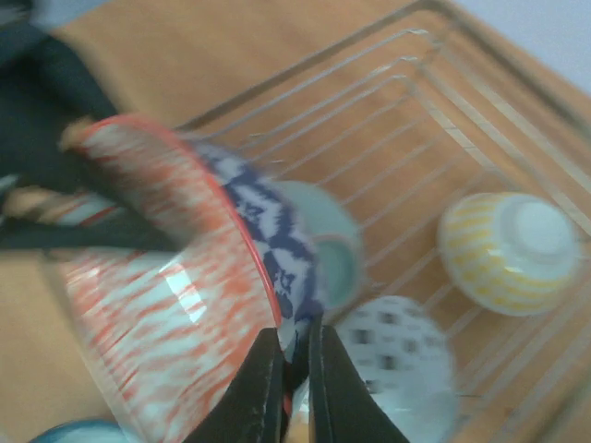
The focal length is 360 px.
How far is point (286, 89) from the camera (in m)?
0.43
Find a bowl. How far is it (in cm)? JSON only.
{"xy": [510, 249], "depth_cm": 29.7}
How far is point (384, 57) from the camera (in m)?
0.46
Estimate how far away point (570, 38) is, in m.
0.44
